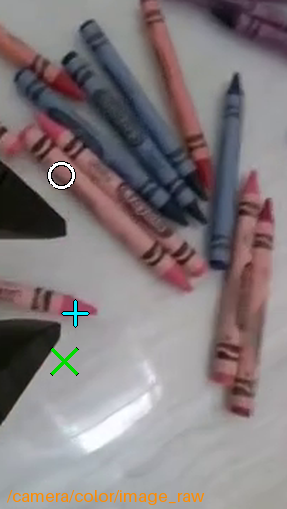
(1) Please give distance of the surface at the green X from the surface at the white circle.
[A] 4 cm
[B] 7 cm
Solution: B
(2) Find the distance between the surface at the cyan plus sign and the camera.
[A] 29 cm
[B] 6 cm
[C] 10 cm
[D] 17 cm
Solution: D
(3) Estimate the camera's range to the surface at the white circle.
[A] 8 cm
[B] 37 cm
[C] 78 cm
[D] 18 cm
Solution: D
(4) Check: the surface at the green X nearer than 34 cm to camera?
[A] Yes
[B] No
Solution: A
